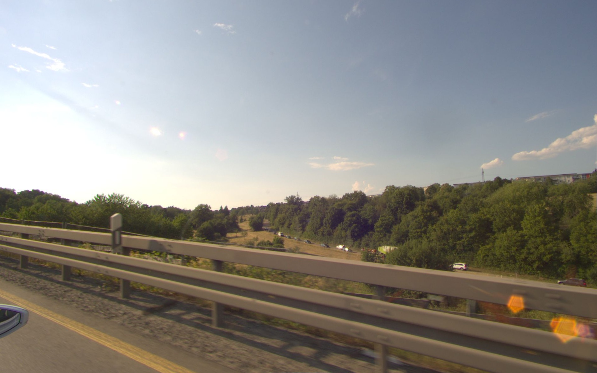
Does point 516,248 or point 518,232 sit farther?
point 518,232

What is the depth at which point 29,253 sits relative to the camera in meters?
5.79

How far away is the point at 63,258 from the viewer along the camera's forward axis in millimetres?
5084

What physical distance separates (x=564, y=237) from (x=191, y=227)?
89.6 meters

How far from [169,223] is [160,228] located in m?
4.14

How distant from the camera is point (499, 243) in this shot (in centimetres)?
7581

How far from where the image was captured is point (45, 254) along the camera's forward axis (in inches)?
215

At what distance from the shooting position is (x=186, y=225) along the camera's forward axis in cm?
5673

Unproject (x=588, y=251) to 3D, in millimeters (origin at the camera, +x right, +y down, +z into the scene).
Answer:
(61011, 12031, 64299)

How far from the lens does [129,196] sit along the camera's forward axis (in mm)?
58383

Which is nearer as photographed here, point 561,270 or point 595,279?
point 595,279

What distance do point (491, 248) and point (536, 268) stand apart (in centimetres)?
1159

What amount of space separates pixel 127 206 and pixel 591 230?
9525cm

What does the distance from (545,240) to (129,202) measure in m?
91.2

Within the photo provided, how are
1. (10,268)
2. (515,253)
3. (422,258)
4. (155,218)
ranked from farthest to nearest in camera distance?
(515,253), (155,218), (422,258), (10,268)

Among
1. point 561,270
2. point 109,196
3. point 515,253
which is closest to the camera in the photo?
point 109,196

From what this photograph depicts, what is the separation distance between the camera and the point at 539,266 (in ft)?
229

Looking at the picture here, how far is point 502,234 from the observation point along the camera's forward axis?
7999 cm

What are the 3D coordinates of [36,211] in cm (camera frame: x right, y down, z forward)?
(-3973, 282, 4626)

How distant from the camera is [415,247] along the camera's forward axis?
41617mm

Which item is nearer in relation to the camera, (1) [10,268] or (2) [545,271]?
(1) [10,268]

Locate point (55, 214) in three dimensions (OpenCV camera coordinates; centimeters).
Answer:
(-3681, 324, 4625)

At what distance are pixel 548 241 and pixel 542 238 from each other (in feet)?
5.11
